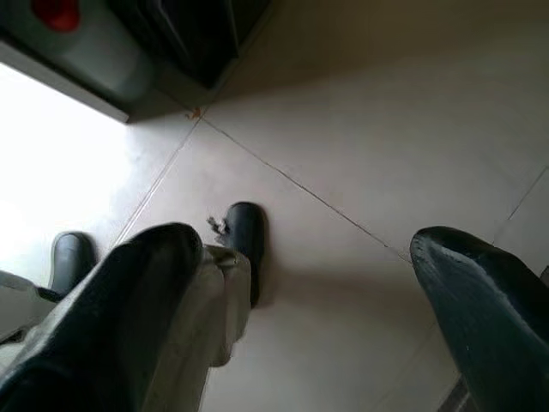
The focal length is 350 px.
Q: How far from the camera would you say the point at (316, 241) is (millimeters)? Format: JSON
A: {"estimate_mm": 627}
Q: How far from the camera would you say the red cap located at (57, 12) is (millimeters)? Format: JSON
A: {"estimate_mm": 365}
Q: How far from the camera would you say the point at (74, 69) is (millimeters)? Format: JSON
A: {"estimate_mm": 435}
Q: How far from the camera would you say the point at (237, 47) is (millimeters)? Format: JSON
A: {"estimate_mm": 596}
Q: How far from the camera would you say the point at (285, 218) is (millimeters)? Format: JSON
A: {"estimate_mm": 626}
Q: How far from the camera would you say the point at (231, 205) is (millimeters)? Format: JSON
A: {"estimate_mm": 625}
